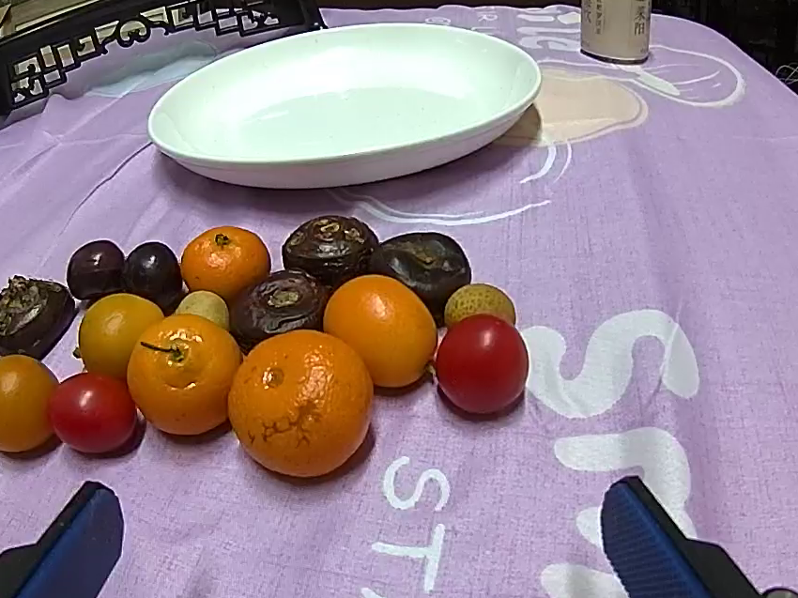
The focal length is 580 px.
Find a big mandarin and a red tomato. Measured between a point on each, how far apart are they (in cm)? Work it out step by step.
Big mandarin: at (301, 395), depth ≈ 16.1 cm
Red tomato: at (483, 357), depth ≈ 17.4 cm
Difference across the image ≈ 5.5 cm
Depth difference = 17.4 - 16.1 = 1.3 cm
Total distance = sqrt(difference across the image^2 + depth difference^2) = sqrt(5.5^2 + 1.3^2) = 5.7 cm
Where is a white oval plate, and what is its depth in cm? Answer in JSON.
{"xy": [359, 103], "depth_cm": 38.8}
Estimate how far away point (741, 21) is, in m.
1.837
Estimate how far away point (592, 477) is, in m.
0.164
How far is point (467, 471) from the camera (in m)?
0.173
